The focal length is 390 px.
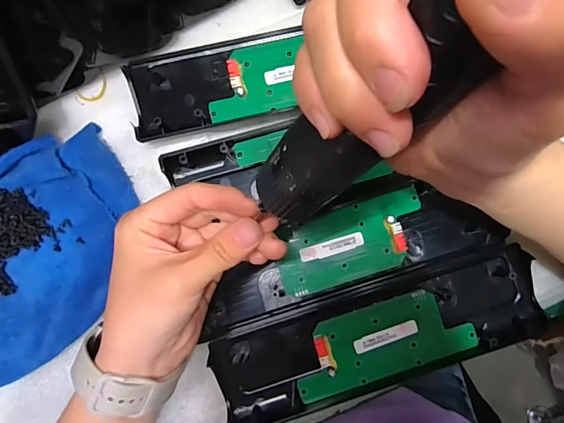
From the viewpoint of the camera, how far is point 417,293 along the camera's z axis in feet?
0.933

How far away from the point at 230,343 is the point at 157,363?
3.06 inches

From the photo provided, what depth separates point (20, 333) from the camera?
31.1cm

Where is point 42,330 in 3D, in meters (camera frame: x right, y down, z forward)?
(-0.174, 0.089, 0.308)

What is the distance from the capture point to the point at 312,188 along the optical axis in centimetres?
30.0

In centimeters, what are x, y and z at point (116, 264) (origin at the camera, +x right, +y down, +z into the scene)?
(-9.3, 3.1, 23.4)

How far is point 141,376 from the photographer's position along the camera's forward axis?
0.228 metres

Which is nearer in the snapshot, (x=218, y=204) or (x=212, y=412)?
(x=218, y=204)

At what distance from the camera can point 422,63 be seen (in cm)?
9.5

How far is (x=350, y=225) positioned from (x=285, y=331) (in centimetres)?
9.4

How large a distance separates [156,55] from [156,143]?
0.219ft

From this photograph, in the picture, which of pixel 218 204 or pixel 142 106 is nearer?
pixel 218 204

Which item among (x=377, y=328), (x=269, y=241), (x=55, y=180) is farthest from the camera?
(x=55, y=180)

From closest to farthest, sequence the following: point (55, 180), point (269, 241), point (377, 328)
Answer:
point (269, 241) < point (377, 328) < point (55, 180)

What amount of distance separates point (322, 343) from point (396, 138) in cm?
21.0

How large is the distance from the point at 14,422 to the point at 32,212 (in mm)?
157

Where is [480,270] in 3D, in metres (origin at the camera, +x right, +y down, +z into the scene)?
(0.156, 0.047, 0.292)

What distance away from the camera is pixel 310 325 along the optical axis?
0.966 feet

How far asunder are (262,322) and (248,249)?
100 mm

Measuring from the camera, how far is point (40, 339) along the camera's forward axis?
1.008 feet

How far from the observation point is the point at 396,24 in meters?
0.092

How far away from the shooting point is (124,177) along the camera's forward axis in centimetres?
31.7
